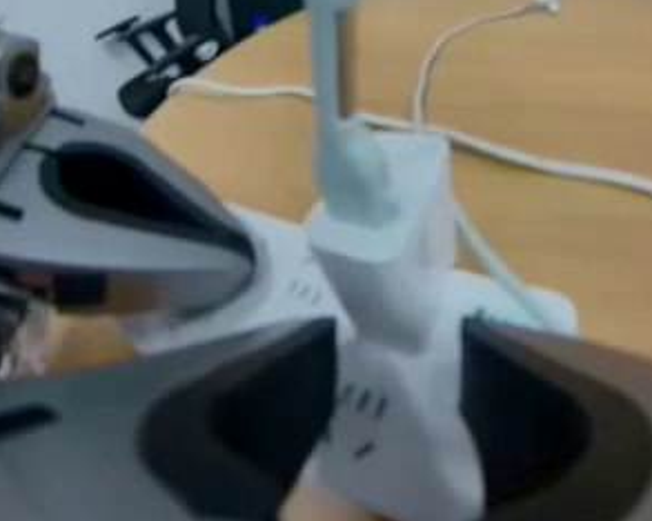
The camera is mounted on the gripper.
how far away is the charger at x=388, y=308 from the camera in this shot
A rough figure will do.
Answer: Measured from the camera, the charger at x=388, y=308 is 10 cm away.
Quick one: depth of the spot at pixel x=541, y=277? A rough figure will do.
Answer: The distance from the camera to the spot at pixel x=541, y=277 is 14 cm.
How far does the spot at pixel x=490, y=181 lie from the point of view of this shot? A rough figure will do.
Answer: The spot at pixel x=490, y=181 has a depth from the camera of 17 cm.
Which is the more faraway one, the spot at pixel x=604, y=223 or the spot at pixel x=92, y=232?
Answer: Of the spot at pixel x=604, y=223 and the spot at pixel x=92, y=232, the more distant from the viewpoint is the spot at pixel x=604, y=223.
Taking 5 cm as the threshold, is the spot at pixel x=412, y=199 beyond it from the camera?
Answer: Yep.
